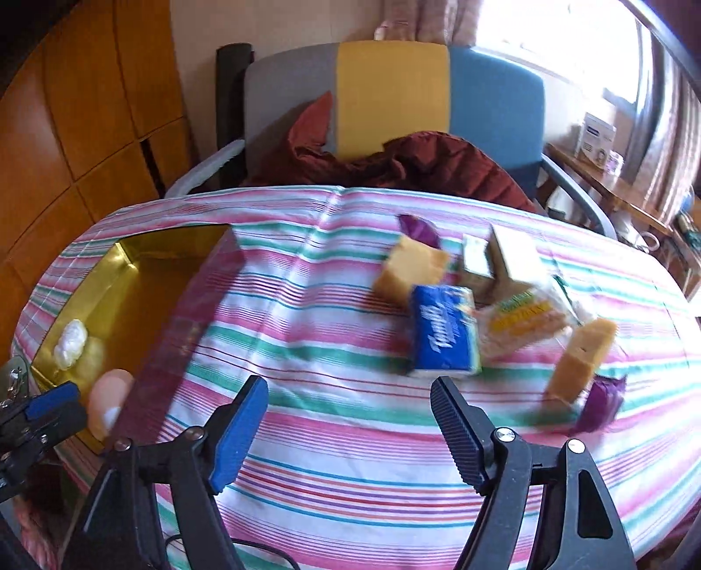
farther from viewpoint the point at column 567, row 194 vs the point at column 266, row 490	point at column 567, row 194
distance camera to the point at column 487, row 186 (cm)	49
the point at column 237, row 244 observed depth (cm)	28
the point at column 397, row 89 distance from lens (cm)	66
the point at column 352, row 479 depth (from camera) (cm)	16
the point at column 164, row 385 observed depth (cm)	18
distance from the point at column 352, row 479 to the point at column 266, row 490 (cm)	6
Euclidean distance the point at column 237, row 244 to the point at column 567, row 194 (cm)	159
